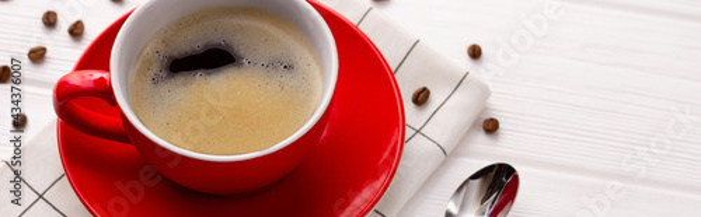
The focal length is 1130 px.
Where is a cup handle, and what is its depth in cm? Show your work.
Position in the image: (83, 115)
Endpoints: (63, 76), (122, 142)
Span in pixels = √((122 - 63)² + (142 - 76)²) = 89 px
True span ≈ 3.5 cm
Depth = focal length · true span / span in pixels = 1130 · 3.5 / 89 = 44.4 cm
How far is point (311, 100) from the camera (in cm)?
46.8
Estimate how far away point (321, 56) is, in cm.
47.0
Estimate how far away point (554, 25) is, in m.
0.593
